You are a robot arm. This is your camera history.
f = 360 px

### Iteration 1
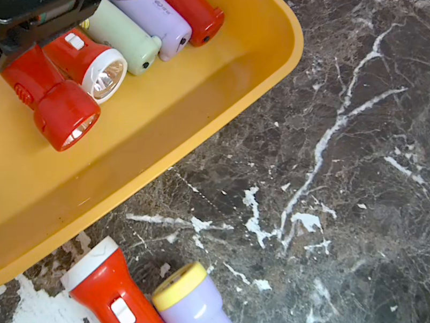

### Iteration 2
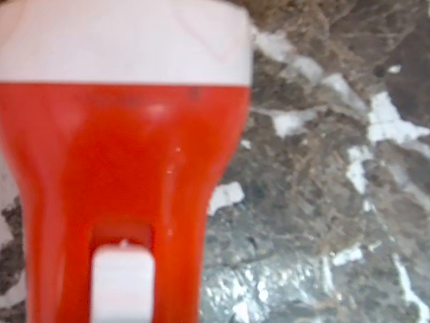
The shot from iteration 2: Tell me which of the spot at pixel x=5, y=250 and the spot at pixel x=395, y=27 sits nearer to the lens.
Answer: spot at pixel x=5, y=250
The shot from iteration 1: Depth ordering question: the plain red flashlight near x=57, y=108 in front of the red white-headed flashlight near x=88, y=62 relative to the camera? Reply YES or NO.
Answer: YES
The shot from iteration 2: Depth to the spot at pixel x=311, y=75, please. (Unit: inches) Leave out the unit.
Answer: 4.1
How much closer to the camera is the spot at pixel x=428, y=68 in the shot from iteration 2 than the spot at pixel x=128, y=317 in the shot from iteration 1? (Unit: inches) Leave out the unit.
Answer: 5.0
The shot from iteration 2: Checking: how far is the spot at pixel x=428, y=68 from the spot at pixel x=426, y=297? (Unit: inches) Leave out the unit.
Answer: 2.3
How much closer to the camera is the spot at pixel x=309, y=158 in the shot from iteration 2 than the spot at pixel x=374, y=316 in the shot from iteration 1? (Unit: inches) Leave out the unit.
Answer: 9.3
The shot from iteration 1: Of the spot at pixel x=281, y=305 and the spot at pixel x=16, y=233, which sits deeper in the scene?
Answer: spot at pixel x=281, y=305
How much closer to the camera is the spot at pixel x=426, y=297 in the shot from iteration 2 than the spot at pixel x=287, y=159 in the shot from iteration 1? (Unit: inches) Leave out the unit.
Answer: 9.9
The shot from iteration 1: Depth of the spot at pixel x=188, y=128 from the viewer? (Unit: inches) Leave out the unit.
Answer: 13.6
